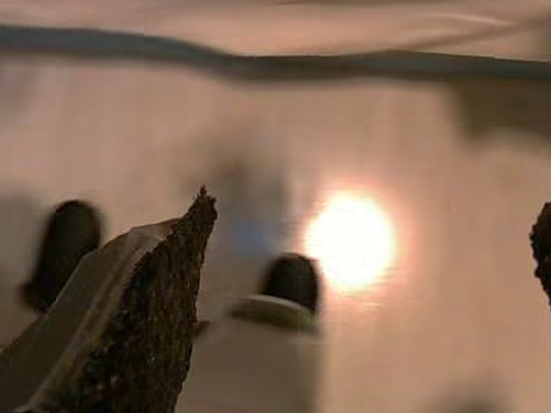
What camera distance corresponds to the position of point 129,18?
0.48 m

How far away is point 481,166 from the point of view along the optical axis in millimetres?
661

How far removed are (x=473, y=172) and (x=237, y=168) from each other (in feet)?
0.94

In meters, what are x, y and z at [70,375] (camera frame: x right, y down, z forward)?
(-0.023, 0.019, 0.065)

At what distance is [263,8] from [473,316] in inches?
16.77

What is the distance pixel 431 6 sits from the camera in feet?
1.36

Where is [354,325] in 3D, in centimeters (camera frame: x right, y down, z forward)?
(9.2, 13.7, 64.3)

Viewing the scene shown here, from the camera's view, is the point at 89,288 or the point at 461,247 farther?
the point at 461,247

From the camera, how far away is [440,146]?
663 mm

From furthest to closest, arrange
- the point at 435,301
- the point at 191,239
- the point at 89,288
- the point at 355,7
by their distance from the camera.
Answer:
the point at 435,301
the point at 355,7
the point at 191,239
the point at 89,288

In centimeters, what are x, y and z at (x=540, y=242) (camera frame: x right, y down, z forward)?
(5.2, 0.7, 10.5)

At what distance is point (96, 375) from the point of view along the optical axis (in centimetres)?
6.6

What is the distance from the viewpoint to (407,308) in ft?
2.12

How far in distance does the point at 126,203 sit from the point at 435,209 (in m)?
0.36

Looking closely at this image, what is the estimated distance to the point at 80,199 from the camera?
26.07 inches

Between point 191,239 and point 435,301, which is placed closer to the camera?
point 191,239

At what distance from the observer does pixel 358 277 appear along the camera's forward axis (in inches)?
25.53

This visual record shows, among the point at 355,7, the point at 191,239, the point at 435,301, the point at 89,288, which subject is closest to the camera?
the point at 89,288

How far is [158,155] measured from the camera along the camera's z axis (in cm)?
66.5

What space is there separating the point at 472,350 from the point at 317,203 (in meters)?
0.25

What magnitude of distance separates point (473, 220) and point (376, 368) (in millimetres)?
209
